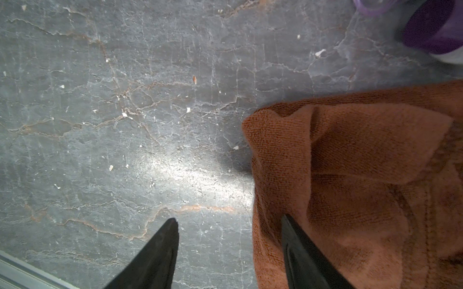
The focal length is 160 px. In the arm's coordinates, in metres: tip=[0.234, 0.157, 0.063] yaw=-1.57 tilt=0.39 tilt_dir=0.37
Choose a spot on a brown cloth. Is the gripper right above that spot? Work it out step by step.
Brown cloth: at (357, 159)
Spot straight below the gripper: (237, 194)
Error right in the image ≈ 0.073 m
Error up in the image ≈ 0.042 m
Image right, in the arm's axes = (cos(yaw), sin(yaw)) = (cos(-1.57), sin(-1.57)) = (0.001, -1.000)
Image up, in the arm's axes = (-sin(yaw), cos(yaw)) = (1.000, 0.001)
Move = error right × image right + error up × image up = 0.073 × (0.001, -1.000) + 0.042 × (1.000, 0.001) = (0.042, -0.073) m
Goal = tip + move = (0.234, 0.157) + (0.042, -0.073) = (0.276, 0.084) m
Length of the move = √(0.042² + (-0.073)²) = 0.084 m
Lined up (within 0.02 m)? 0.084 ≥ 0.02, so no
